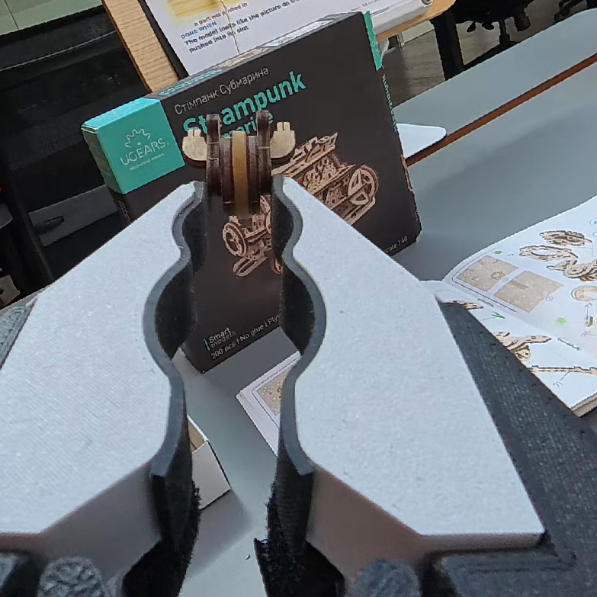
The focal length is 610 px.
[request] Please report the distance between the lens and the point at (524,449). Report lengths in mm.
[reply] 77 millimetres
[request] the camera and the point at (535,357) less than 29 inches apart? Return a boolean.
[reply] True
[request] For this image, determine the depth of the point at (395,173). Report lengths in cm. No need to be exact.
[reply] 43 centimetres
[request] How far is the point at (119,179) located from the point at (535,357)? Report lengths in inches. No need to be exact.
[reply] 9 inches
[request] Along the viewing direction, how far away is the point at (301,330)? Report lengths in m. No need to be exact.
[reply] 0.10 metres
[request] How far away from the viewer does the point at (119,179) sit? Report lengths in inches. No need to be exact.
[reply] 13 inches
